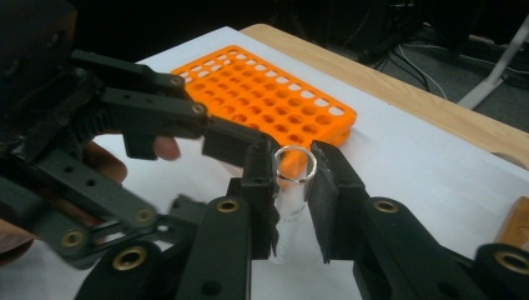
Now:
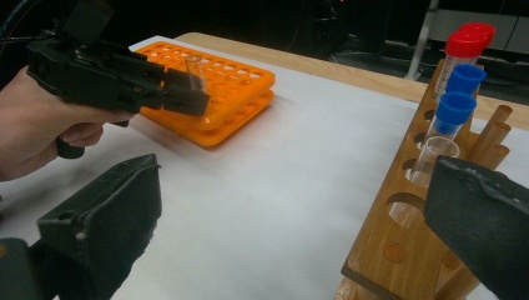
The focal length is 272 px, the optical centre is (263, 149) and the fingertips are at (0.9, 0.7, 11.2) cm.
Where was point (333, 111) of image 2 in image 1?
[414, 161]
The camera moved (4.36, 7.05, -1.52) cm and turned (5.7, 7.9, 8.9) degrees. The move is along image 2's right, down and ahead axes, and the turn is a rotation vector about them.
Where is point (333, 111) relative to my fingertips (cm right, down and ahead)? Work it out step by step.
Match in image 1: (414, 161)
Lens distortion: small
With the camera's turn undone = (414, 161) rotated by (-5.7, -7.9, -8.9) degrees = (371, 167)
Parallax in y = 167 - 111 = 56 px
Pixels from centre = 167 - 149 = 18 px
Depth = (focal length * move down - pixels from centre * move ahead) / parallax = (272 * 7.05 - 18 * (-1.52)) / 56 = (1917.6 - (-27.36)) / 56 = 1944.96 / 56 = 34.7 cm
Right of the camera = (x - centre x) * depth / focal length = (333 - 263) * 34.7 / 272 = 8.9 cm
Down from the camera = (y - centre y) * depth / focal length = (111 - 149) * 34.7 / 272 = -4.8 cm
From the fingertips = (right, down, depth) - fingertips = (8.9, -4.8, 34.7) - (0.9, 0.7, 11.2) = (8.0, -5.5, 23.5) cm
Would closing now pinch that exact spot? no
